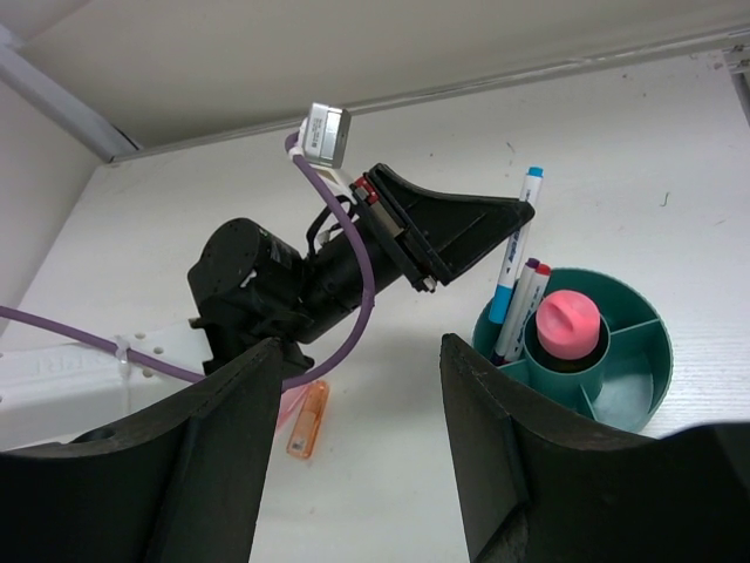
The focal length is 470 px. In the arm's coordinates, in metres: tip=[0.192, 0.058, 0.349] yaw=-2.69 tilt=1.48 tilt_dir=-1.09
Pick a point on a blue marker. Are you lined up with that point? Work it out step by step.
Blue marker: at (532, 184)
Going straight down, the gripper lands at: (497, 504)
Gap right in the image ≈ 0.078 m
Gap up in the image ≈ 0.183 m
Image right, in the arm's axes = (cos(yaw), sin(yaw)) = (cos(-2.69), sin(-2.69)) = (-0.900, -0.436)
Image up, in the arm's axes = (-sin(yaw), cos(yaw)) = (0.436, -0.900)
Move = gap right × image right + gap up × image up = 0.078 × (-0.900, -0.436) + 0.183 × (0.436, -0.900) = (0.010, -0.199) m
Target = tip + move = (0.192, 0.058) + (0.010, -0.199) = (0.202, -0.141) m
Distance to move = √(0.010² + (-0.199)²) = 0.199 m
Lined up (within 0.02 m)? 0.199 ≥ 0.02, so no
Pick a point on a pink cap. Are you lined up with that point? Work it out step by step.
Pink cap: at (568, 321)
Going straight down, the gripper lands at: (497, 504)
Gap right in the image ≈ 0.081 m
Gap up in the image ≈ 0.084 m
Image right, in the arm's axes = (cos(yaw), sin(yaw)) = (cos(-2.69), sin(-2.69)) = (-0.900, -0.436)
Image up, in the arm's axes = (-sin(yaw), cos(yaw)) = (0.436, -0.900)
Move = gap right × image right + gap up × image up = 0.081 × (-0.900, -0.436) + 0.084 × (0.436, -0.900) = (-0.036, -0.111) m
Target = tip + move = (0.192, 0.058) + (-0.036, -0.111) = (0.156, -0.053) m
Distance to move = √((-0.036)² + (-0.111)²) = 0.117 m
Lined up (within 0.02 m)? 0.117 ≥ 0.02, so no
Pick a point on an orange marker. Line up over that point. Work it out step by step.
Orange marker: at (302, 436)
Going straight down, the gripper lands at: (497, 504)
Gap right in the image ≈ -0.193 m
Gap up in the image ≈ 0.077 m
Image right, in the arm's axes = (cos(yaw), sin(yaw)) = (cos(-2.69), sin(-2.69)) = (-0.900, -0.436)
Image up, in the arm's axes = (-sin(yaw), cos(yaw)) = (0.436, -0.900)
Move = gap right × image right + gap up × image up = -0.193 × (-0.900, -0.436) + 0.077 × (0.436, -0.900) = (0.207, 0.015) m
Target = tip + move = (0.192, 0.058) + (0.207, 0.015) = (0.399, 0.073) m
Distance to move = √(0.207² + 0.015²) = 0.208 m
Lined up to begin with (within 0.02 m)? 0.208 ≥ 0.02, so no
